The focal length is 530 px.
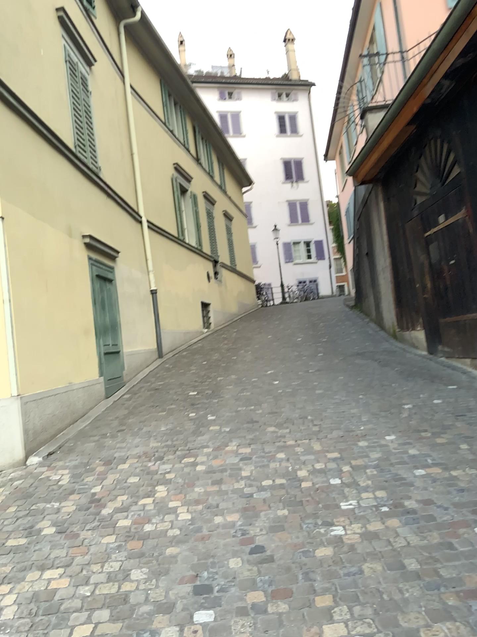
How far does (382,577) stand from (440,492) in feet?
3.31

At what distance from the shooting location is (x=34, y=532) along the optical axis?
10.8ft

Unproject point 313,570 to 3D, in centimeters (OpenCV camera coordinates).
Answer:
(36, 125, 262)

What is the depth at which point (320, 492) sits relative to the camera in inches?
138

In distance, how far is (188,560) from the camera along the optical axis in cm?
283

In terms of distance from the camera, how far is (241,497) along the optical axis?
3553mm

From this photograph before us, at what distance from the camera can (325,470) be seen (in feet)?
12.8

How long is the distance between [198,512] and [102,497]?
2.62 feet

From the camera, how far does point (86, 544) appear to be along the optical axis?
3084 mm

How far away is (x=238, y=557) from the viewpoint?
110 inches

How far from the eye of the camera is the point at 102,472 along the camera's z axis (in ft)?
13.9

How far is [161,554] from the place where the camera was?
2902 mm

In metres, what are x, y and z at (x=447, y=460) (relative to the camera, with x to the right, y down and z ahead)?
(1.49, 1.03, 3.81)

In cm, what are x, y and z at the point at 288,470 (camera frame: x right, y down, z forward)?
(36, 115, 397)
